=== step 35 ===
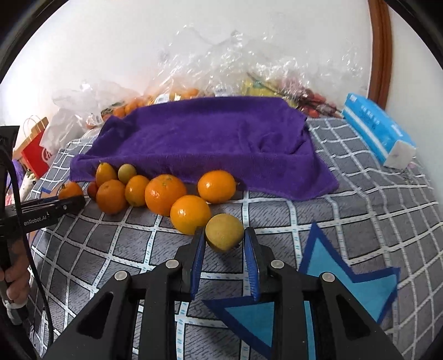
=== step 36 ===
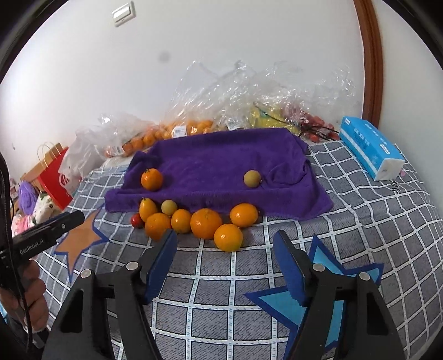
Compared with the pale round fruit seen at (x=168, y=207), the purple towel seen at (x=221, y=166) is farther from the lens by 3.7 in.
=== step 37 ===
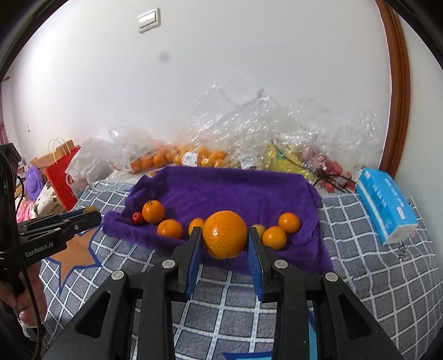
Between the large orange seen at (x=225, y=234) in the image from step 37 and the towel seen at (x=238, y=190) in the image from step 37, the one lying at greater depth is the towel.
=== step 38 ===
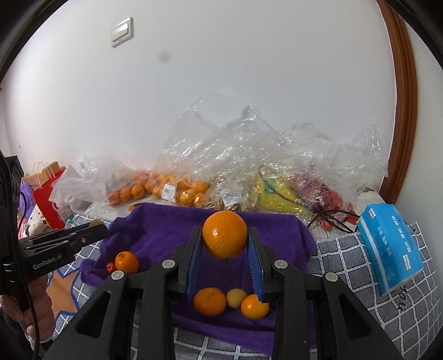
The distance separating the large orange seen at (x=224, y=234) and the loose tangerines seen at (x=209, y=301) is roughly 5.3 in.
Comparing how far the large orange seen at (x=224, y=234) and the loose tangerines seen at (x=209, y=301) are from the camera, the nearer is the large orange.
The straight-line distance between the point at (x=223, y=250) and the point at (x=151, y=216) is 11.5 in.
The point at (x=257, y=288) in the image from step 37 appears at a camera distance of 2.8 in.
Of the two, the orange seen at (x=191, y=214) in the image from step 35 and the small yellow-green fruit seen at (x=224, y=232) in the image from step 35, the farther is the orange.
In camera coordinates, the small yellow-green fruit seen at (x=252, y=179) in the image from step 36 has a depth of 10.4 in.
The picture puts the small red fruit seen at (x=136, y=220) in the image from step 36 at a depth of 9.6 in.
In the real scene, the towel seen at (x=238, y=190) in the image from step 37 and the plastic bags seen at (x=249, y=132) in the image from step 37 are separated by 6.3 in, point to point.
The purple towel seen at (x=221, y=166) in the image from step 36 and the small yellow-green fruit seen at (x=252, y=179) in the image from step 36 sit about 3.6 in from each other.
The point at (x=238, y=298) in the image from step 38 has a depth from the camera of 7.2 in.
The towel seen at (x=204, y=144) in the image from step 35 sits 9.4 in from the camera.
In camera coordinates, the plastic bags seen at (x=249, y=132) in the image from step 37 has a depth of 16.4 in.
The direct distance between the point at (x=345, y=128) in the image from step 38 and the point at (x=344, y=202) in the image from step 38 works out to 7.6 in.
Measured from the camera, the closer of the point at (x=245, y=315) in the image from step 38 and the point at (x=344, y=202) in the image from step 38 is the point at (x=245, y=315) in the image from step 38.
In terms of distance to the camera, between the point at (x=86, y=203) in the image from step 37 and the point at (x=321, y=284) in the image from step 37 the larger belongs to the point at (x=86, y=203) in the image from step 37.
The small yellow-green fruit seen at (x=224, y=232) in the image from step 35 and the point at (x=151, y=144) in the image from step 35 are 8.6 in apart.
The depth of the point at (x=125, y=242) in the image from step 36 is 9.0 in.
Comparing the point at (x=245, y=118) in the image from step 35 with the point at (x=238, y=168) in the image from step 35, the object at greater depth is the point at (x=245, y=118) in the image from step 35.
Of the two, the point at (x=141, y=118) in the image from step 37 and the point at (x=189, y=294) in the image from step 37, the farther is the point at (x=141, y=118) in the image from step 37.
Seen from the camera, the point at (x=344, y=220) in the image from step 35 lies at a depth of 5.0 in.
